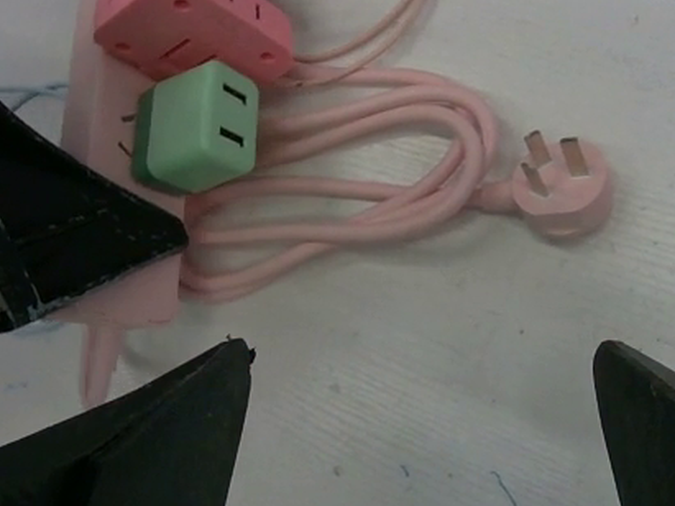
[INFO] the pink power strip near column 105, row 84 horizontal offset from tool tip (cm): left by 12.2
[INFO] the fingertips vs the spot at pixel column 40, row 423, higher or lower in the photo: higher
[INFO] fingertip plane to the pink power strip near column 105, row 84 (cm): 13.2
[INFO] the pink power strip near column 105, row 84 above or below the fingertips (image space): above
